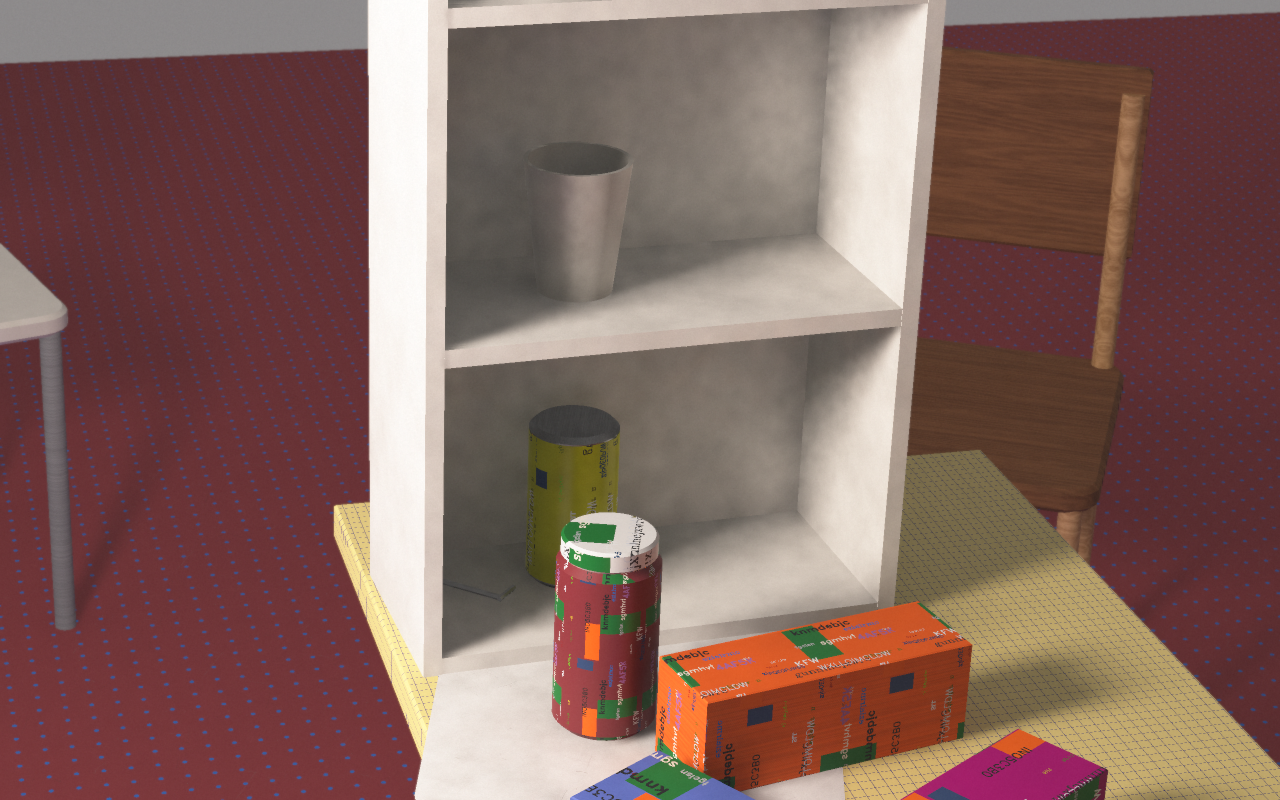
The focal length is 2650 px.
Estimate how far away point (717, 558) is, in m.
1.99
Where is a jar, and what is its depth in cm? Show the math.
Pixel: (606, 626)
Endpoints: (601, 740), (611, 513)
Size in the image = √((611 - 601)² + (740 - 513)²) = 227 px
Actual size ≈ 15.1 cm
Distance from the camera = focal length · actual size / size in the image = 2650 · 15.1 / 227 = 176.3 cm
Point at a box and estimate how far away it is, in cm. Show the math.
Pixel: (814, 696)
Endpoints: (656, 732), (969, 666)
Size in the image = √((969 - 656)² + (732 - 666)²) = 320 px
Actual size ≈ 21.3 cm
Distance from the camera = focal length · actual size / size in the image = 2650 · 21.3 / 320 = 176.4 cm
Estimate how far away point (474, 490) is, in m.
1.97
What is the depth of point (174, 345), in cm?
451.9
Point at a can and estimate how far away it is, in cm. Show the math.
Pixel: (567, 478)
Endpoints: (527, 495), (617, 497)
Size in the image = √((617 - 527)² + (497 - 495)²) = 90 px
Actual size ≈ 6.5 cm
Distance from the camera = focal length · actual size / size in the image = 2650 · 6.5 / 90 = 191.4 cm
